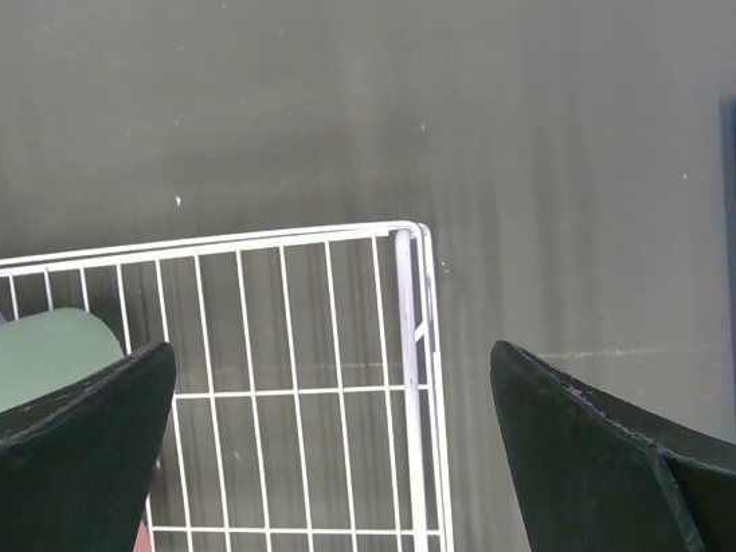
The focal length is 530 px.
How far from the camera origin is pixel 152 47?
0.345 metres

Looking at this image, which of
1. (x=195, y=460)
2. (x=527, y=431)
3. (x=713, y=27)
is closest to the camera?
(x=527, y=431)

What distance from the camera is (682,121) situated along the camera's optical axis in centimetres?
29.8

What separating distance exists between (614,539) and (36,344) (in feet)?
0.913

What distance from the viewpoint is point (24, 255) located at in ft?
1.220

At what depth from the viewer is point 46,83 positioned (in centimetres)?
35.9

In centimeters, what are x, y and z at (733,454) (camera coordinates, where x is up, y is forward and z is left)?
(-2.6, 7.7, -5.2)

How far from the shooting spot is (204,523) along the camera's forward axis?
1.186 ft

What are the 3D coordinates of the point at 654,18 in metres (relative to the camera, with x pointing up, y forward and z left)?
(0.143, 0.297, -0.159)

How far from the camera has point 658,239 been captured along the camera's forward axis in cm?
30.4

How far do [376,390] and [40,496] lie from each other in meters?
0.265

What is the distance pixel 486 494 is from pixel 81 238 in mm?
324

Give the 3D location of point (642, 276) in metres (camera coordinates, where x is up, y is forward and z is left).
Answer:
(0.000, 0.307, -0.157)

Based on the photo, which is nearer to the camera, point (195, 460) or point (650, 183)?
point (650, 183)

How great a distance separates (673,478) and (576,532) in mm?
34

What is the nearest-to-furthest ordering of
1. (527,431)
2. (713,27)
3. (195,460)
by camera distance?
(527,431)
(713,27)
(195,460)

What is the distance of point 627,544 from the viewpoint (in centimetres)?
8.0

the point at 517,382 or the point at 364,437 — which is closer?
the point at 517,382

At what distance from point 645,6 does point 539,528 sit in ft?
0.979

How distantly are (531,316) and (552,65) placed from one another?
0.480 feet

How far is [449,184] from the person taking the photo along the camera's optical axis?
1.052 ft

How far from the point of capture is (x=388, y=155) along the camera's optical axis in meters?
0.325
